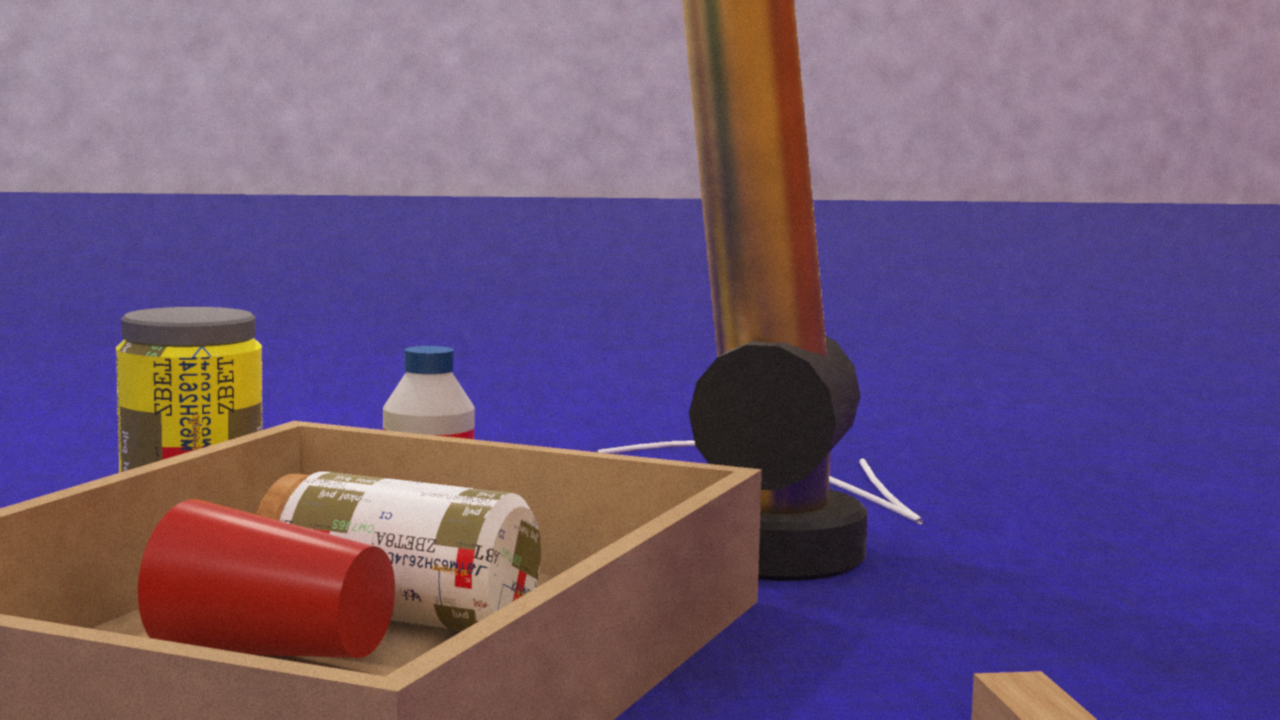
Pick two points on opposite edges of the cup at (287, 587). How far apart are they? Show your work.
True span ~ 11.9 cm
Edges: (141, 563), (393, 605)
Span in the image = sqrt((393 - 141)**2 + (605 - 563)**2) = 255 px
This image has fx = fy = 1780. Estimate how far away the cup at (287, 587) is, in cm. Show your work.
Depth = focal length * true span / span in the image = 1780 * 11.9 / 255 = 83.1 cm
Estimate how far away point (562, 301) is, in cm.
233.2
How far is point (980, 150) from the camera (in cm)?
463.3
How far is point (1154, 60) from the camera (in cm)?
468.2
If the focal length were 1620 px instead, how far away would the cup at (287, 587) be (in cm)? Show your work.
Depth = focal length * true span / span in the image = 1620 * 11.9 / 255 = 75.6 cm
